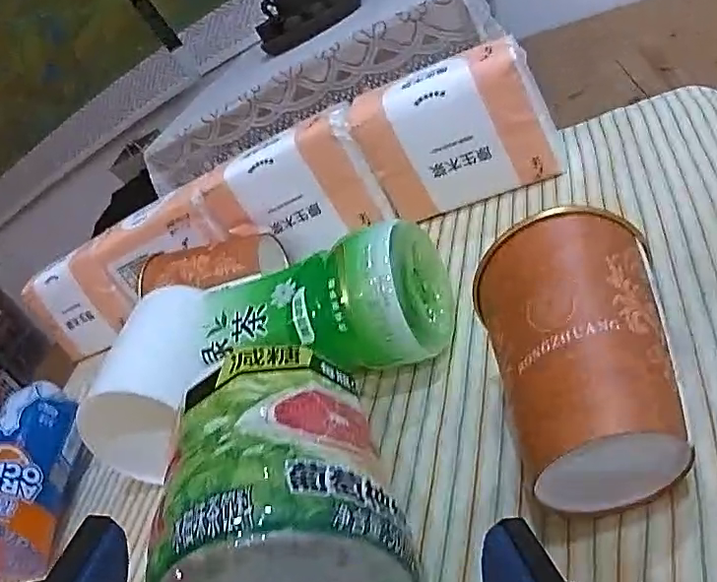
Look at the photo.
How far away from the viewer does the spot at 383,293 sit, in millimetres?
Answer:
258
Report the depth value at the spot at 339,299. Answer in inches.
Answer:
10.5
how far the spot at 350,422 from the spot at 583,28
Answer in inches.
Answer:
62.9
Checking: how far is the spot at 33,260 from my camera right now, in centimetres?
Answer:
234.7
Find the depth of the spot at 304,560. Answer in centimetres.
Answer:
15.2
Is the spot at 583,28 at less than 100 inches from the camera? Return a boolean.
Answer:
True
